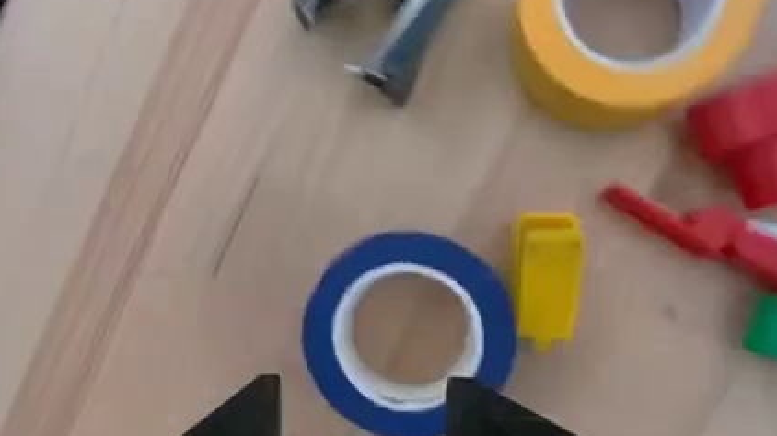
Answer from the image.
How far away from the fingertips is the blue tape roll at (398, 411)? (Unit: cm) A rough figure will do.
7
How far should the end effector advance along its axis to be level with the yellow tape roll at (603, 92)? (Unit: cm) A rough figure will do.
8
Please check if the fingers are aligned to the yellow tape roll at (603, 92) within 5 centimeters. Yes or no?
no
